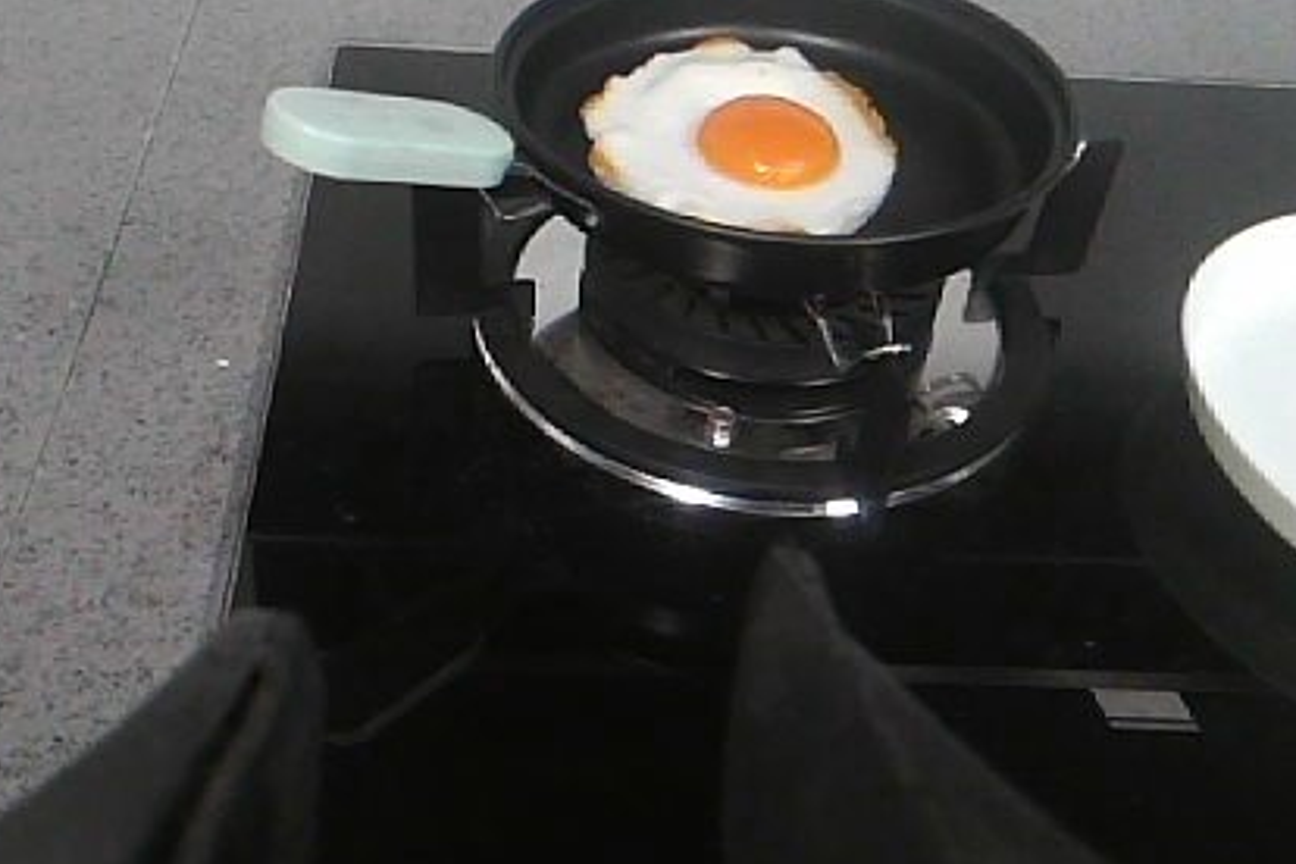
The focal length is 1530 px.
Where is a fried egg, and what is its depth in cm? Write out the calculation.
Location: (724, 129)
Edges: (583, 107), (895, 159)
Size in the image = √((895 - 583)² + (159 - 107)²) = 316 px
Real size ≈ 9.1 cm
Depth = focal length · real size / size in the image = 1530 · 9.1 / 316 = 44.1 cm
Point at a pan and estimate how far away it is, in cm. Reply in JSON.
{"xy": [975, 98], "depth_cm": 46.2}
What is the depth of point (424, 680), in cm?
37.5
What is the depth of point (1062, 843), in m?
0.088
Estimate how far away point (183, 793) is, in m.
0.089
